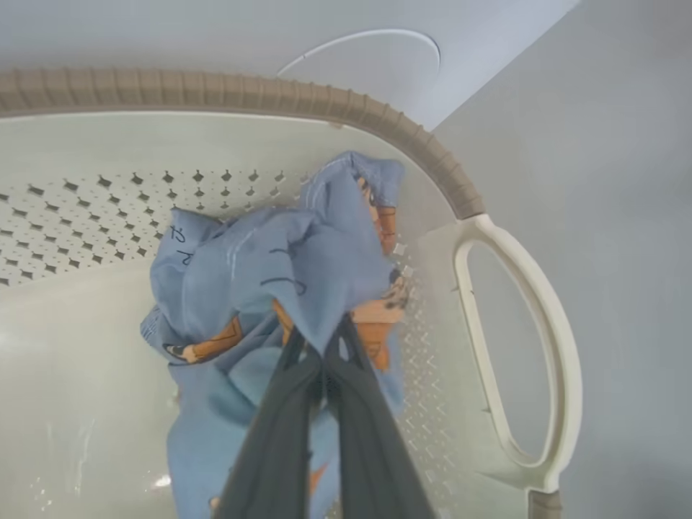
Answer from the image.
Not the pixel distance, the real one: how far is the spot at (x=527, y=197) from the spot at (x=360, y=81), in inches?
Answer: 10.9
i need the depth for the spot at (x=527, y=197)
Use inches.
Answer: 15.2
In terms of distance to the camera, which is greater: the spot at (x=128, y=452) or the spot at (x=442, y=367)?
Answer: spot at (x=128, y=452)
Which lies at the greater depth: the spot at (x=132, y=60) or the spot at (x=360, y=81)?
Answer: spot at (x=360, y=81)
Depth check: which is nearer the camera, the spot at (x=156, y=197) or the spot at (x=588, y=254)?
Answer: spot at (x=156, y=197)
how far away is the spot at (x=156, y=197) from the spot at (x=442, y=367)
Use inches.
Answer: 5.6
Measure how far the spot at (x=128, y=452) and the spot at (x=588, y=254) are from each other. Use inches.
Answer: 18.4
